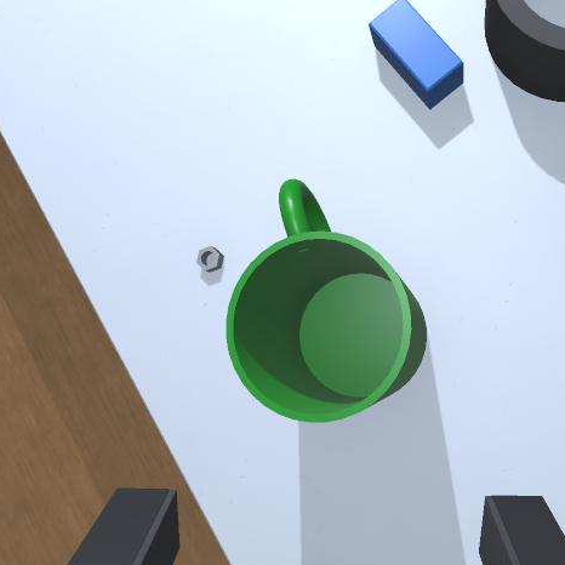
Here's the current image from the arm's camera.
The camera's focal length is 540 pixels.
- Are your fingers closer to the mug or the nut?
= mug
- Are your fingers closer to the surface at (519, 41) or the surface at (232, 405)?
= surface at (232, 405)
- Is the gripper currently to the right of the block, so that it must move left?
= No.
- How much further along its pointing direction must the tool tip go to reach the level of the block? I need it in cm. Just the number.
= 20.9
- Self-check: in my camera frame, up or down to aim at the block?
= up
